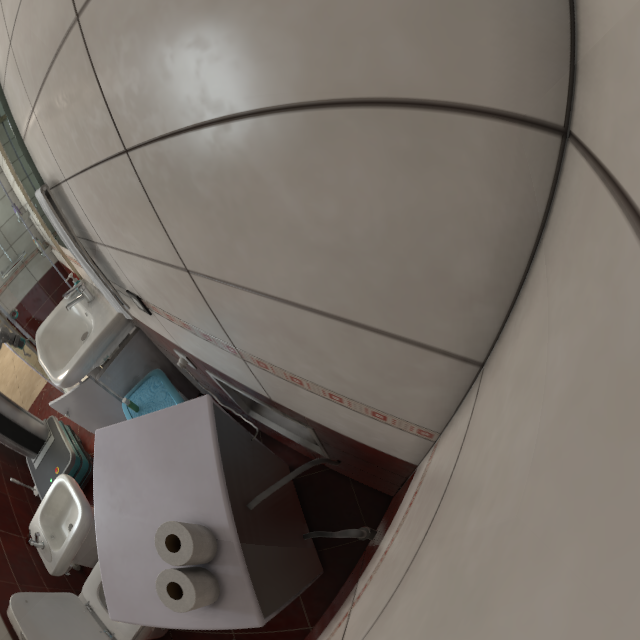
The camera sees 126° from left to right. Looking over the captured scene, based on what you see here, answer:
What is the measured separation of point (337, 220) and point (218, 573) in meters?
0.68

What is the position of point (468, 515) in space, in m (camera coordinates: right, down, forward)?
(0.066, 0.086, 0.096)

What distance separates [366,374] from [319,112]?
291 mm

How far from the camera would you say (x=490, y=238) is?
14.7 centimetres

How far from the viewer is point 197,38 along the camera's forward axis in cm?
11.9

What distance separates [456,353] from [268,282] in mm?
204

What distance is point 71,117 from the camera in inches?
9.54

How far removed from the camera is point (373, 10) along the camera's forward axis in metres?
0.08

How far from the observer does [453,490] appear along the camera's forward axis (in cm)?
14.8

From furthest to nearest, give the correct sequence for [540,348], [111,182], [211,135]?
1. [111,182]
2. [211,135]
3. [540,348]

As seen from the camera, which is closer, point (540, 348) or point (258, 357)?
point (540, 348)

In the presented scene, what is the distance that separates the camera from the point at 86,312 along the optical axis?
1122 millimetres

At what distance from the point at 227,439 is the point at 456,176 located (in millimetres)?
785

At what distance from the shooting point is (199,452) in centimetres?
61.1

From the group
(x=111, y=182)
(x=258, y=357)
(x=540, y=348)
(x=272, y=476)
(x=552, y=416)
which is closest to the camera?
(x=552, y=416)

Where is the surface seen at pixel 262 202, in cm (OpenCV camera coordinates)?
(-4.7, -9.6, 22.2)

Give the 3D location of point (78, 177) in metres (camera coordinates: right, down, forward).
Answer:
(-0.466, -0.275, 0.374)

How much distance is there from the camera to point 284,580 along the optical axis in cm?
56.6

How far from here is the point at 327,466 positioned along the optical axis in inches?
51.36

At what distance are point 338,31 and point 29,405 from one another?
3.66 meters

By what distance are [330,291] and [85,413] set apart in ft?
4.86

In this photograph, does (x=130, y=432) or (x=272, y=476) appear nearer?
(x=130, y=432)

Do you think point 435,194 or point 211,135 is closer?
point 435,194
